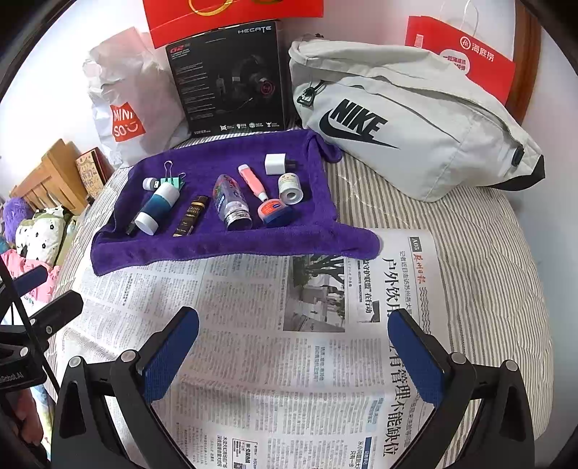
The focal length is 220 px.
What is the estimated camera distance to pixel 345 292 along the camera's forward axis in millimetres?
220

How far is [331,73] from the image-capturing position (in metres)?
0.271

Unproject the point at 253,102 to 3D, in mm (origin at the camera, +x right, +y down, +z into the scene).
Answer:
(-74, -267, 349)

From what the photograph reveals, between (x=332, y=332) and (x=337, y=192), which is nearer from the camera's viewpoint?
(x=332, y=332)

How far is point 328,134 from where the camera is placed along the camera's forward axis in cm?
32.7

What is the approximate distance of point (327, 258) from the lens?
241mm

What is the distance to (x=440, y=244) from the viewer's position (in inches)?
9.57

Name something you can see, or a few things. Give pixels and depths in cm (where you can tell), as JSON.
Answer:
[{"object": "red paper bag", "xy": [466, 57]}, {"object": "purple towel", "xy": [231, 245], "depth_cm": 23.1}, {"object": "blue-and-white bottle", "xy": [159, 207], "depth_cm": 26.3}, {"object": "candy bottle", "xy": [231, 202], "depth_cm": 24.5}, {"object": "newspaper", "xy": [270, 342], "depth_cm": 19.6}, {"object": "black headset box", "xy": [231, 79], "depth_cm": 30.5}]

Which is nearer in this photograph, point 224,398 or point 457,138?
point 224,398

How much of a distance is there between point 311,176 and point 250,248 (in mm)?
126

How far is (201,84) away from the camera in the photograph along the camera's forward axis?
30.9 centimetres

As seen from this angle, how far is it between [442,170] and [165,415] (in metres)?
0.414

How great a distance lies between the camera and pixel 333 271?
0.761ft

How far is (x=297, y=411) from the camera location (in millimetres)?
153

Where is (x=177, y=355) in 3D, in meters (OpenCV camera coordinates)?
(-0.051, 0.048, 0.080)

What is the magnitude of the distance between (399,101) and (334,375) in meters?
0.319

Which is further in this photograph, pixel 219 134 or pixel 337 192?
pixel 219 134

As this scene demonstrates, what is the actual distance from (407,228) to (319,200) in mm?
122
